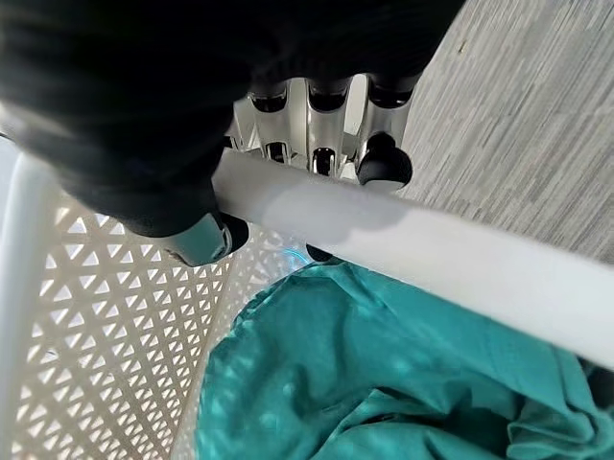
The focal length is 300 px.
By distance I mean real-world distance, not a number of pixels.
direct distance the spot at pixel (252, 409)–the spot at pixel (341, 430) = 2.0 in
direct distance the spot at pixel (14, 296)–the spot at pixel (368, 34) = 5.7 in
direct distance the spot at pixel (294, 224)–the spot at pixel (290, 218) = 0.1 in
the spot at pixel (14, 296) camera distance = 4.5 in
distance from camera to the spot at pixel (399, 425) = 5.8 in
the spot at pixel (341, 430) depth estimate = 6.3 in
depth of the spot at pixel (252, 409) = 6.8 in
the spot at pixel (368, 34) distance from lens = 2.6 in
